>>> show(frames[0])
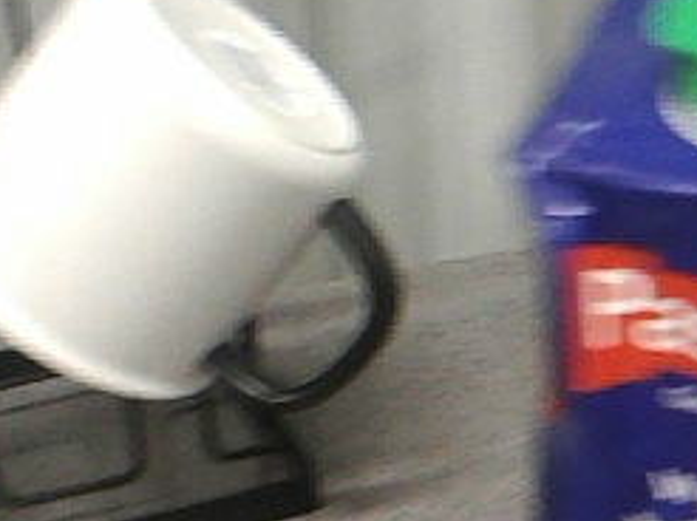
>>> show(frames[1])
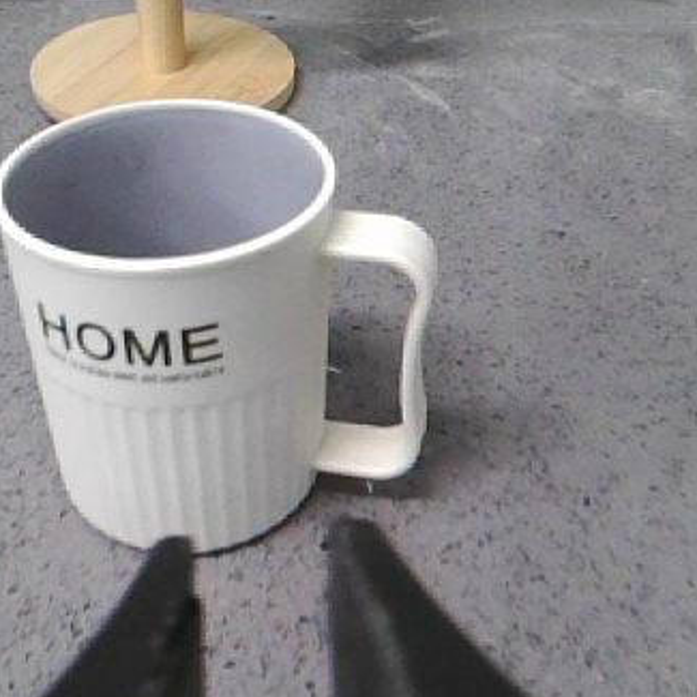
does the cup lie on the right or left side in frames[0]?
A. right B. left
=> B
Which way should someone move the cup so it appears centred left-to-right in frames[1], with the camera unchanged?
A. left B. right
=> B
